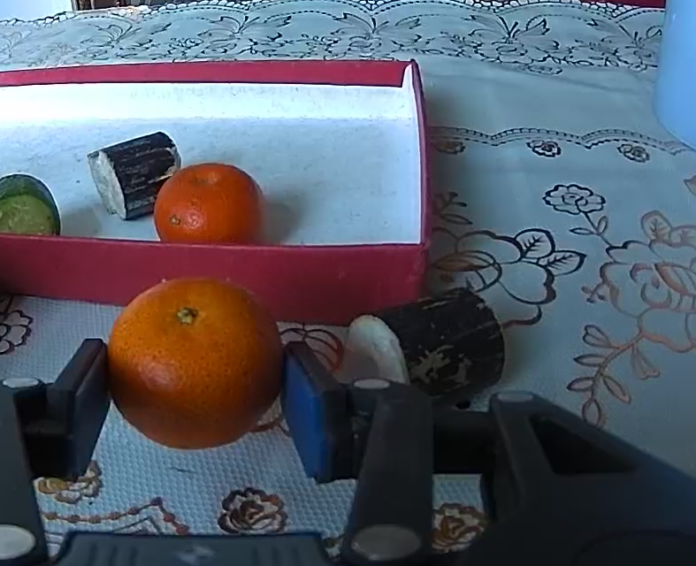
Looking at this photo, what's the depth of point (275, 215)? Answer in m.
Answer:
0.283
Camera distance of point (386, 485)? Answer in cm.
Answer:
7.4
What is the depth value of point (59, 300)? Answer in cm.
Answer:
23.4
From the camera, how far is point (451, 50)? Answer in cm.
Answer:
48.5
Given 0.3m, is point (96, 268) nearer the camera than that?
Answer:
yes
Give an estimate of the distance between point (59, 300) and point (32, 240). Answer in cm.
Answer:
3.2
